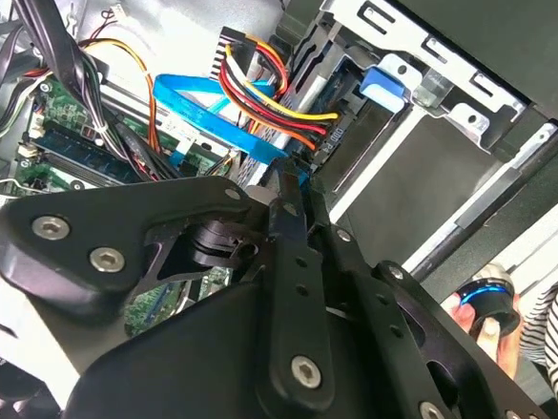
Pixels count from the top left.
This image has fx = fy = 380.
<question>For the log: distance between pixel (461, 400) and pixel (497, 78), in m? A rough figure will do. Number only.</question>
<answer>0.10</answer>
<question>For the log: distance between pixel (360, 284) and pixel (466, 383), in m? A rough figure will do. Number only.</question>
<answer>0.03</answer>
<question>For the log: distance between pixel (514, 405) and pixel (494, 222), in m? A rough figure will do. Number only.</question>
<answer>0.09</answer>
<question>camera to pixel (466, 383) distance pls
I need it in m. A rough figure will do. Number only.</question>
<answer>0.09</answer>
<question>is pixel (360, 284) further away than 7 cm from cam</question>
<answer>Yes.</answer>
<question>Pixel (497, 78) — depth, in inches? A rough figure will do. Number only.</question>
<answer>5</answer>
